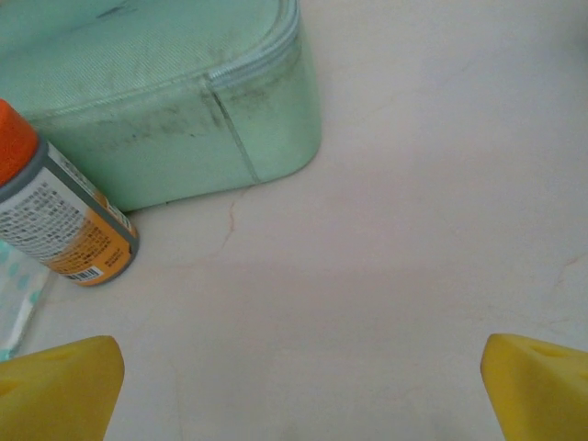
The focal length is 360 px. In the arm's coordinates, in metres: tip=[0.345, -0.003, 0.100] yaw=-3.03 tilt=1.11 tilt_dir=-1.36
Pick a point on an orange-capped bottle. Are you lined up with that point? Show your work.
Orange-capped bottle: at (58, 220)
Spot straight below the gripper: (337, 412)
Error right in the image ≈ -0.133 m
Error up in the image ≈ 0.083 m
Image right, in the arm's axes = (cos(yaw), sin(yaw)) = (cos(-3.03), sin(-3.03)) = (-0.994, -0.111)
Image up, in the arm's axes = (-sin(yaw), cos(yaw)) = (0.111, -0.994)
Move = error right * image right + error up * image up = -0.133 * (-0.994, -0.111) + 0.083 * (0.111, -0.994) = (0.141, -0.068) m
Target = tip + move = (0.345, -0.003) + (0.141, -0.068) = (0.486, -0.071) m
Length of the move = sqrt(0.141^2 + (-0.068)^2) = 0.157 m
Lined up (within 0.02 m)? 0.157 >= 0.02, so no
